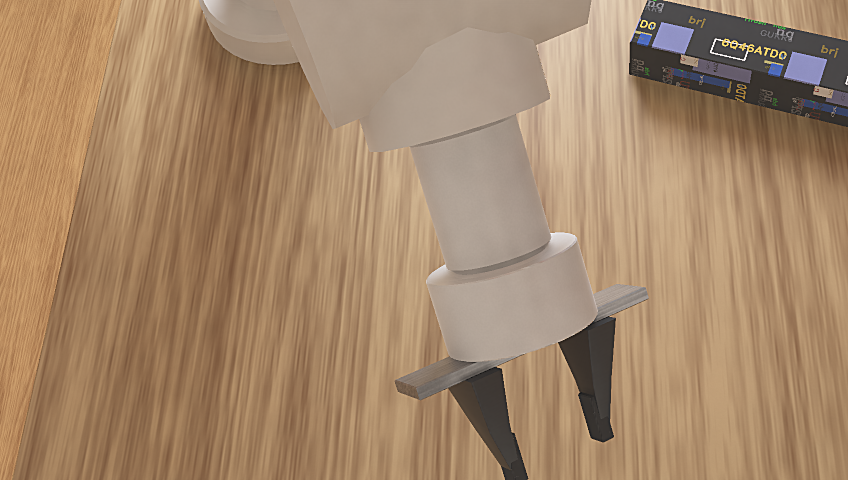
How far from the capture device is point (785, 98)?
861 mm

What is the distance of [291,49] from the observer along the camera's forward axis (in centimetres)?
93.9

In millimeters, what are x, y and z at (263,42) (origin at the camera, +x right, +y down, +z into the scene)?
(-124, -152, 932)

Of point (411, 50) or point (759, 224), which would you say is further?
point (759, 224)

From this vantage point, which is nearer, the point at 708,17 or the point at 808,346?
the point at 808,346

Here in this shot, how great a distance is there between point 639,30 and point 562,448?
12.35 inches

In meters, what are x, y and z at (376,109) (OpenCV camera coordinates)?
(-0.019, -0.053, 0.487)

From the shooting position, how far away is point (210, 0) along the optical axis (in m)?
0.956

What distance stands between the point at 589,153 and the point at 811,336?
20.4 cm

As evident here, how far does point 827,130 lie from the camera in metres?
0.862

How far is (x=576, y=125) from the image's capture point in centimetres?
89.3

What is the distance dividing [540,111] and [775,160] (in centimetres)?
17.3

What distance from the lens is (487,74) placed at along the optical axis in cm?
47.3

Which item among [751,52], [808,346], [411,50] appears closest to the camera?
[411,50]

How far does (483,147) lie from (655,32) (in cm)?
42.6

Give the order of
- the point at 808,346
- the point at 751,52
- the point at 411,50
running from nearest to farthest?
the point at 411,50
the point at 808,346
the point at 751,52

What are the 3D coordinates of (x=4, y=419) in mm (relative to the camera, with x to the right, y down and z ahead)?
(-638, 273, 1839)

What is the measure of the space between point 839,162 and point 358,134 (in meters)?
0.348

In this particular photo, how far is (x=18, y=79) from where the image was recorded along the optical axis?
218.5 centimetres

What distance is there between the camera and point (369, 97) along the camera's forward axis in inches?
18.85

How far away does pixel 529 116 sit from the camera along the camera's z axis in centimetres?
90.2

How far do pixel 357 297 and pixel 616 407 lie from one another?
0.638 feet
